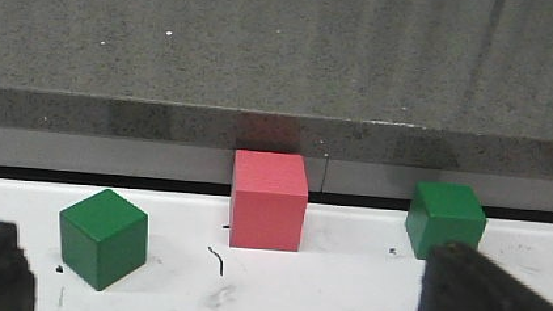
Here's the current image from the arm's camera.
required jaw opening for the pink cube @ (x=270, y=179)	0.060 metres
